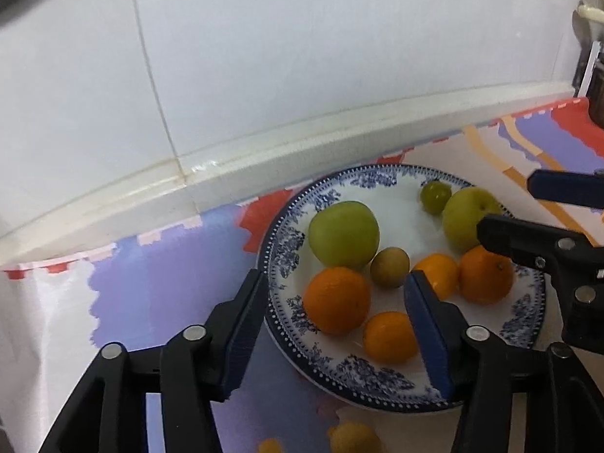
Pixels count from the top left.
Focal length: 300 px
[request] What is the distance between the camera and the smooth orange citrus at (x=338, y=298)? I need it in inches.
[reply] 6.4
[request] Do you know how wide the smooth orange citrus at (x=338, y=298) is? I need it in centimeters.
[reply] 3.8
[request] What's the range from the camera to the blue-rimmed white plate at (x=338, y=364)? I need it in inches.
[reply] 6.1
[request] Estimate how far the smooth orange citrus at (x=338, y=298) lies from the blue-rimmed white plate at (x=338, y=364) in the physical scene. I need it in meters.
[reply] 0.040
